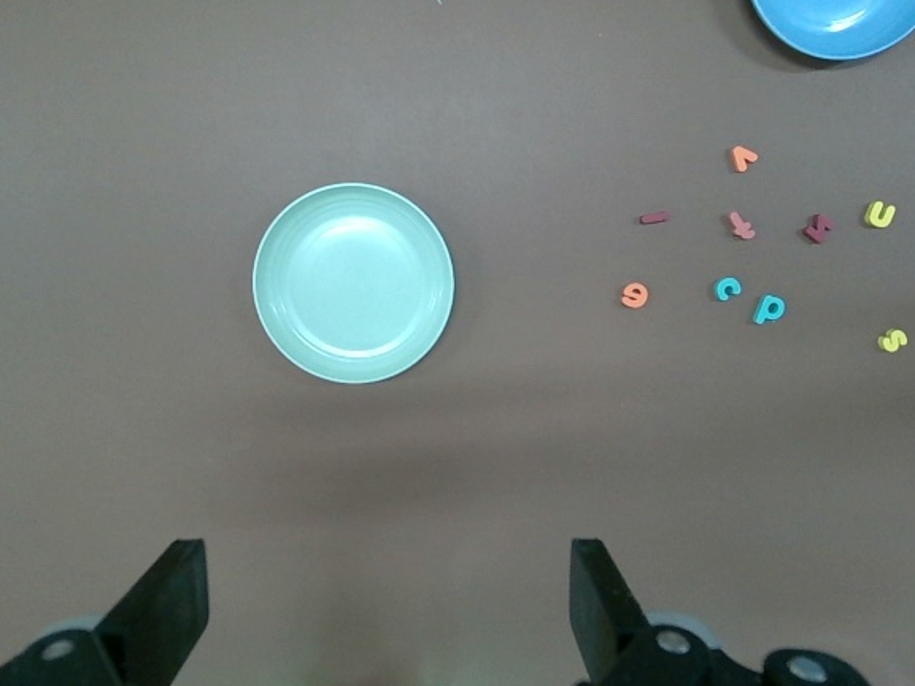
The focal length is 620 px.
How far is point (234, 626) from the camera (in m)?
0.68
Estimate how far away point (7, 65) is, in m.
0.59
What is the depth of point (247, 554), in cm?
66.7
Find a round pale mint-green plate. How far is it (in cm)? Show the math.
Position in the image: (351, 277)
Endpoints: (253, 282), (453, 282)
Size in the image = 453 − 253 = 200 px
Real size ≈ 19.7 cm
Distance = focal length × real size / size in the image = 620 × 19.7 / 200 = 61.1 cm
